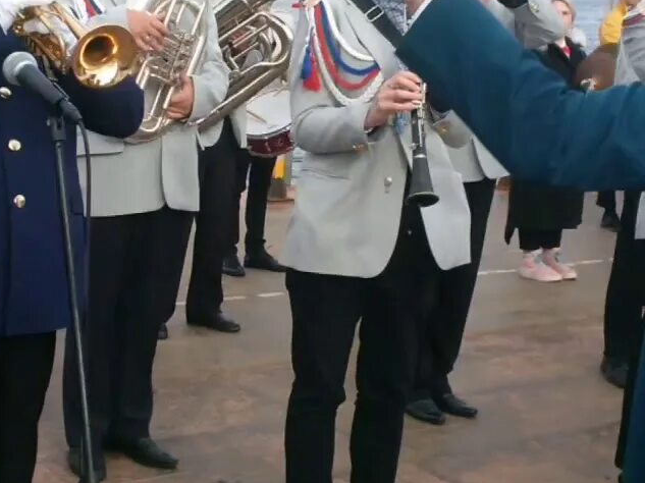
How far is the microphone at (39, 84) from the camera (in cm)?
259.4
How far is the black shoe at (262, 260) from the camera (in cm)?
845.3
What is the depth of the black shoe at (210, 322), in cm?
684.4
